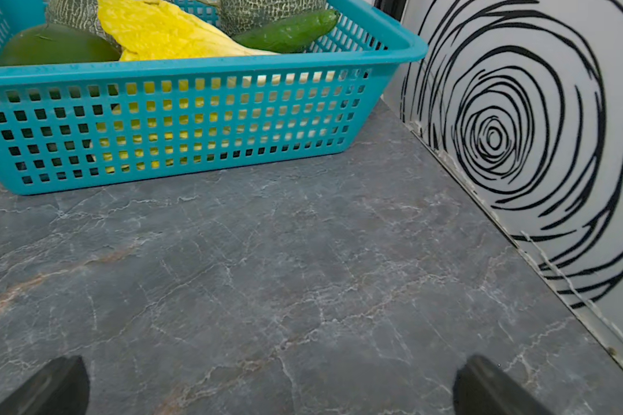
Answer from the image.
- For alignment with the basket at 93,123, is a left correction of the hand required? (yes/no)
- yes
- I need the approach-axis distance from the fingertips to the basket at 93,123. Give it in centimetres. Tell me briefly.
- Along the tool axis, the basket at 93,123 sits beyond the tool tip by 16.7 centimetres.
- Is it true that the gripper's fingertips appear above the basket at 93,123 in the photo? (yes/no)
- No.
